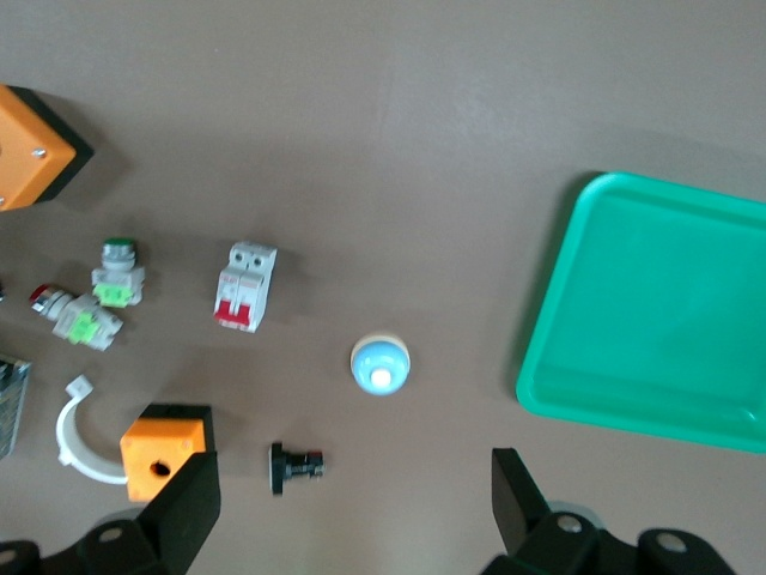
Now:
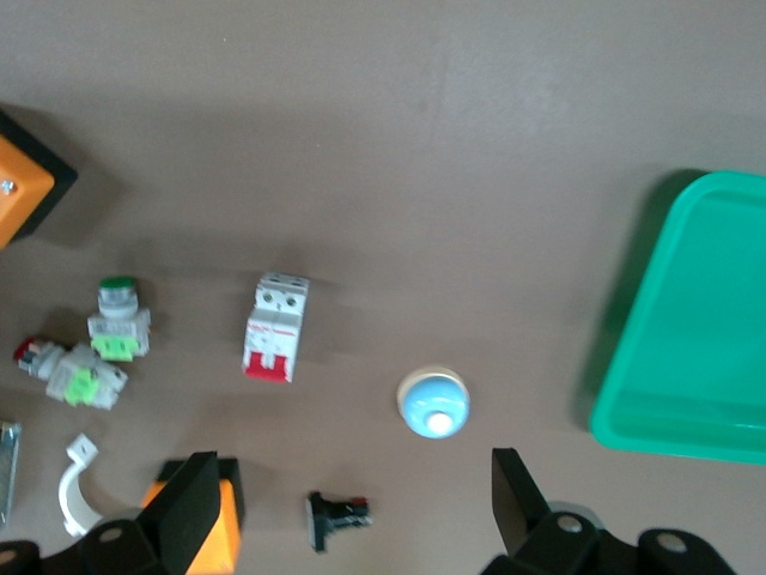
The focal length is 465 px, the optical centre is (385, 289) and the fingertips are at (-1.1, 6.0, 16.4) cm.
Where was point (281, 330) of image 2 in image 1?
[246, 282]
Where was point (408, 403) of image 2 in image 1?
[358, 363]
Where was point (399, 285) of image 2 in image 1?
[352, 259]
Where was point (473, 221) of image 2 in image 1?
[415, 207]
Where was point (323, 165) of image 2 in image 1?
[291, 155]
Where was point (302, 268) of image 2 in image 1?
[271, 239]
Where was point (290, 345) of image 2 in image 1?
[254, 296]
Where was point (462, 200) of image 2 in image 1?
[406, 189]
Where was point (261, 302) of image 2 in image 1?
[233, 261]
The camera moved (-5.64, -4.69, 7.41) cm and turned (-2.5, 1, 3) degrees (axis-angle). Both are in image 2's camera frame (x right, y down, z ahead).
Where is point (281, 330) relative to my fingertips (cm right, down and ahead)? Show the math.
Same point in image 1: (246, 282)
Lens distortion: small
Without the rotation = (246, 282) rotated by (2.5, -1, -3) degrees = (236, 269)
Shift in y = 269 - 330 = -61 px
Pixels from centre = 269 - 289 = -20 px
Depth = (focal length · move down - pixels from centre · move ahead) / shift = (465 · (-4.69) - (-20) · 7.41) / (-61) = (-2180.85 - (-148.2)) / (-61) = -2032.65 / (-61) = 33.3 cm
Right of the camera = (x - centre x) · depth / focal length = (281 - 385) · 33.3 / 465 = -7.4 cm
Down from the camera = (y - centre y) · depth / focal length = (330 - 289) · 33.3 / 465 = 2.9 cm
From the fingertips = (right, down, depth) - fingertips = (-7.4, 2.9, 33.3) - (-1.1, 6.0, 16.4) = (-6.3, -3.1, 16.9) cm
Would closing now pinch that exact spot? no
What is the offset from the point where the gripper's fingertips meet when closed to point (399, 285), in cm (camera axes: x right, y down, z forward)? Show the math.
Same point in image 1: (352, 259)
Lens distortion: small
Without the rotation = (352, 259) rotated by (2.5, -1, -3) degrees = (342, 241)
Shift in x = 342 - 399 = -57 px
Pixels from centre = 342 - 385 = -43 px
Depth = (focal length · move right - pixels from centre · move ahead) / shift = (465 · (-5.64) - (-43) · 7.41) / (-57) = (-2622.6 - (-318.63)) / (-57) = -2303.97 / (-57) = 40.4 cm
Right of the camera = (x - centre x) · depth / focal length = (399 - 385) · 40.4 / 465 = 1.2 cm
Down from the camera = (y - centre y) · depth / focal length = (285 - 289) · 40.4 / 465 = -0.3 cm
From the fingertips = (right, down, depth) - fingertips = (1.2, -0.3, 40.4) - (-1.1, 6.0, 16.4) = (2.3, -6.3, 24.0) cm
Would closing now pinch that exact spot? no
